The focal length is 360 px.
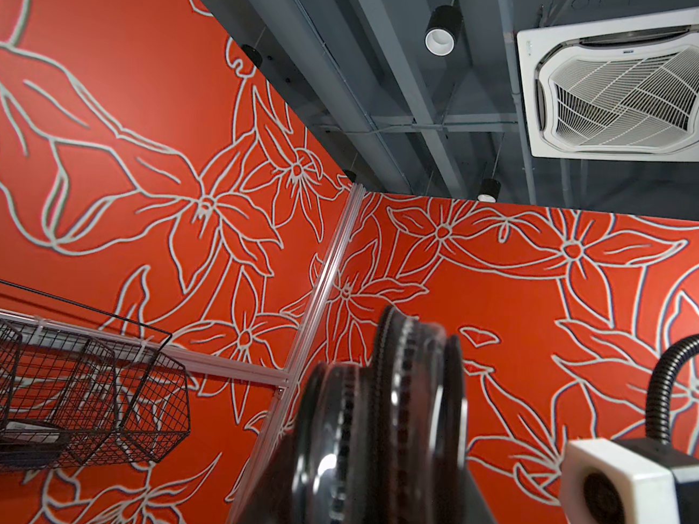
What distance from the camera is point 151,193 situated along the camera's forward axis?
619 millimetres

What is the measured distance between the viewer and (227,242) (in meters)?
0.761

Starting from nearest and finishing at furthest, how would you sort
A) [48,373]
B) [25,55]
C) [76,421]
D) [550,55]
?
1. [25,55]
2. [48,373]
3. [76,421]
4. [550,55]

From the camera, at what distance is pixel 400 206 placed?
3.288ft

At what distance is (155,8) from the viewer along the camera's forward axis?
1.854 ft

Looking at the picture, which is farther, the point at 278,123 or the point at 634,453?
the point at 278,123

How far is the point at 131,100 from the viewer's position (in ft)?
1.845

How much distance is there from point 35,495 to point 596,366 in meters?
0.934

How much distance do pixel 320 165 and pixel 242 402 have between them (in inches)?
22.64

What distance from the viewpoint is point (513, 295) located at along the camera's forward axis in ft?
2.523

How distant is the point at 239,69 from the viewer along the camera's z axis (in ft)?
2.327

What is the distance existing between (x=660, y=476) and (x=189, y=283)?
0.715 m

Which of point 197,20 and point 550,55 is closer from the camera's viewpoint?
point 197,20

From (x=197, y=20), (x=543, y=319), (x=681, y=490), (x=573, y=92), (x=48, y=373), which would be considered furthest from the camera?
(x=573, y=92)

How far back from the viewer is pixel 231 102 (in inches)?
27.92

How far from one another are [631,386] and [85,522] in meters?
0.953

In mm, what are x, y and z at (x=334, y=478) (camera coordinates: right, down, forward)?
(-2, 36, 66)

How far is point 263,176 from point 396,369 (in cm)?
78.2

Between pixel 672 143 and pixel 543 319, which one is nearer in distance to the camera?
pixel 543 319

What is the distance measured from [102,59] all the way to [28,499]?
1.972 feet

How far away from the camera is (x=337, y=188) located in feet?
3.342

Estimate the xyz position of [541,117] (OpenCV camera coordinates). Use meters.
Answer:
(1.181, -0.829, 2.112)

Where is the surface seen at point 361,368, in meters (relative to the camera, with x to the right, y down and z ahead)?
(0.003, 0.021, 0.079)
